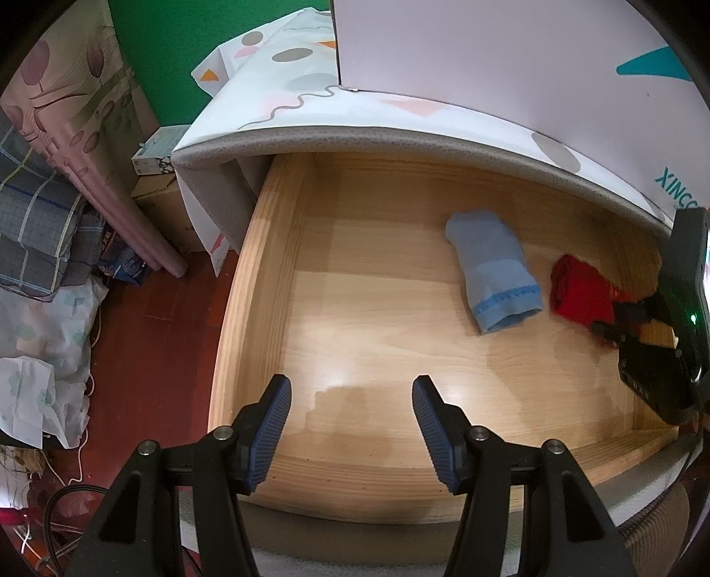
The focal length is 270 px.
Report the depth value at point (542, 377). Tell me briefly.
Estimated at 0.19 m.
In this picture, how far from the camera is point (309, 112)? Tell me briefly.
0.10 m or so.
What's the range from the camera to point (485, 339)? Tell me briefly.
Somewhere near 0.20 m.
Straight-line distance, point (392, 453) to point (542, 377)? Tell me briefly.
Best guess: 0.14 m.
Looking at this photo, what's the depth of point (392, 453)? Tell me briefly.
0.18 m, roughly.
